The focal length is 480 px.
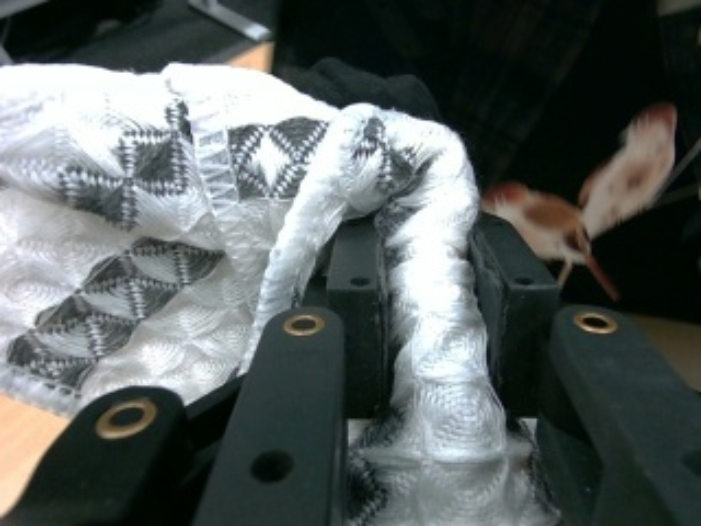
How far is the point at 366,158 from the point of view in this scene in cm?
9.2

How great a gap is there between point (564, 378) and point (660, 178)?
79 millimetres

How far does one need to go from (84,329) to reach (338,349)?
0.067m

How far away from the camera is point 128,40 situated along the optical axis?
1.912 meters

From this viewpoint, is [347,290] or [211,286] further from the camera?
[211,286]

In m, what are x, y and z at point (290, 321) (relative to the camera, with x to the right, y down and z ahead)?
(-0.009, 0.009, 0.075)

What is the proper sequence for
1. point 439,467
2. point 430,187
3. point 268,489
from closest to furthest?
1. point 268,489
2. point 439,467
3. point 430,187

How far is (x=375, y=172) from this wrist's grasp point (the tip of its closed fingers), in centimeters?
2.1

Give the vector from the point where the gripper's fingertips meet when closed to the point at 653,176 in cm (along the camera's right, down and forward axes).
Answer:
(6.4, -1.8, 0.8)

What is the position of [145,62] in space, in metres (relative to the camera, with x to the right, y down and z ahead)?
(-0.746, -0.735, 1.796)

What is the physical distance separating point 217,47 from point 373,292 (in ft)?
6.531

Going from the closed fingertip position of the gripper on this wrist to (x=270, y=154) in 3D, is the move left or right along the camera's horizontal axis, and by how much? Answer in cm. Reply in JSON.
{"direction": "left", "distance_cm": 2.8}

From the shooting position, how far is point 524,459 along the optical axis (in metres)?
0.075

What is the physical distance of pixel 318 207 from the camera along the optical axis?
93 mm

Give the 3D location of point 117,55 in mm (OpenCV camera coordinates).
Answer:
(-868, -775, 1842)

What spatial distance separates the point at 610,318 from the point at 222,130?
0.077 meters

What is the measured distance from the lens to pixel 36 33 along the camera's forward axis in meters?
1.784

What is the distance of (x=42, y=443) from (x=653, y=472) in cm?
30.6

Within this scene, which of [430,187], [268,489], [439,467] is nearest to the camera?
[268,489]

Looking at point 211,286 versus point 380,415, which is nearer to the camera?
point 380,415

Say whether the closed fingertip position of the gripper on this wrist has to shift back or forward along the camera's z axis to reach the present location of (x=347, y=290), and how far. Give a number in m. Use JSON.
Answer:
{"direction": "back", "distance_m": 0.030}

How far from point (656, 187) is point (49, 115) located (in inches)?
5.34

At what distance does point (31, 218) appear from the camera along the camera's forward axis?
0.322ft

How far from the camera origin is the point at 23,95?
9.0 centimetres

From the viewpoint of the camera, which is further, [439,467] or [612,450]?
[439,467]

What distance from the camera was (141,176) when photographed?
92 mm

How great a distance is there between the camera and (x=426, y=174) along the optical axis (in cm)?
9.6
